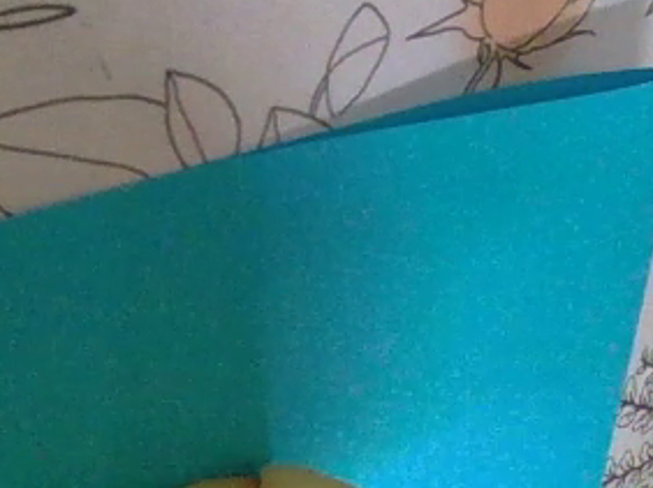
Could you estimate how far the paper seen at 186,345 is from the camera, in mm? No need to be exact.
80 millimetres.

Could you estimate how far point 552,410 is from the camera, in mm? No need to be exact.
117 millimetres.

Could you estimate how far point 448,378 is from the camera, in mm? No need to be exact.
102 millimetres.

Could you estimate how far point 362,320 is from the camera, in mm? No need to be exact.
91 millimetres.

